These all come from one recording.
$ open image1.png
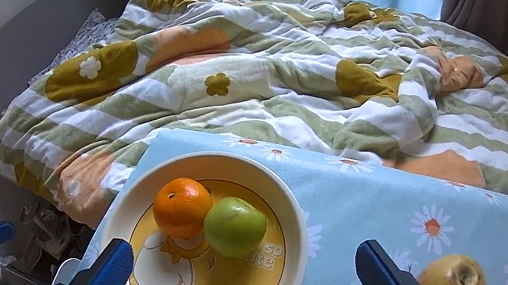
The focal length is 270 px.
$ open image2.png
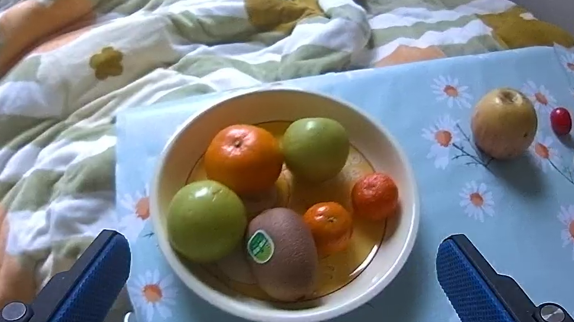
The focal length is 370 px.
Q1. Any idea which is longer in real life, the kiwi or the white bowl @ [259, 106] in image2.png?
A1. white bowl

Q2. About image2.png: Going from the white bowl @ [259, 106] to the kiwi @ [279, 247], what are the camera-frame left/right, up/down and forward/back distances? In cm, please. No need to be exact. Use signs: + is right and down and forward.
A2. [2, 9, -10]

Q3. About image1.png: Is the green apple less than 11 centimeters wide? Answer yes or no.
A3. yes

